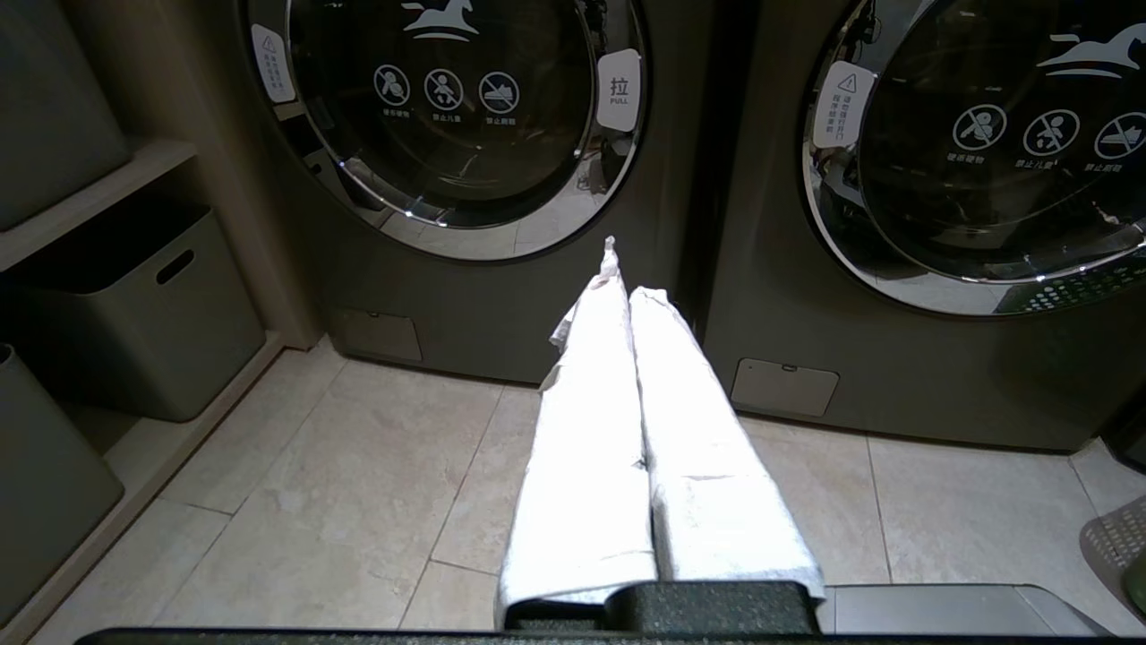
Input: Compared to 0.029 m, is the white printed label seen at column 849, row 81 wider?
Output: yes
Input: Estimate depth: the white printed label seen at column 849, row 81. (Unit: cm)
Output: 67.4 cm
